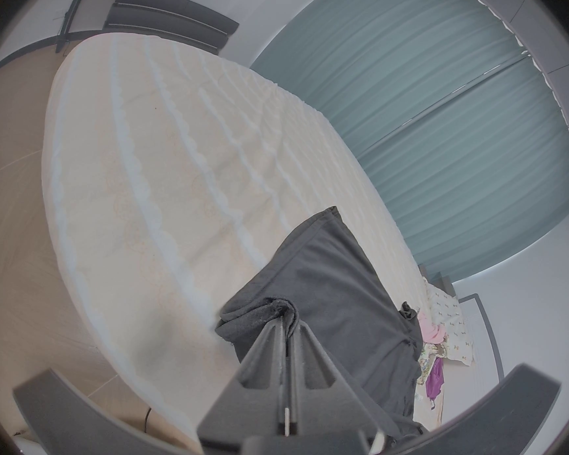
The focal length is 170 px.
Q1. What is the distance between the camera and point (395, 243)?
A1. ~812 mm

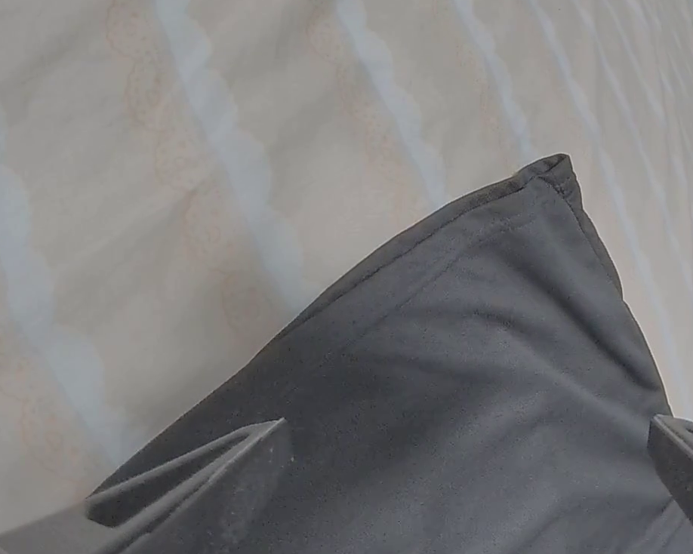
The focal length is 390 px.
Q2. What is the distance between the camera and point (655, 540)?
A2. ~225 mm

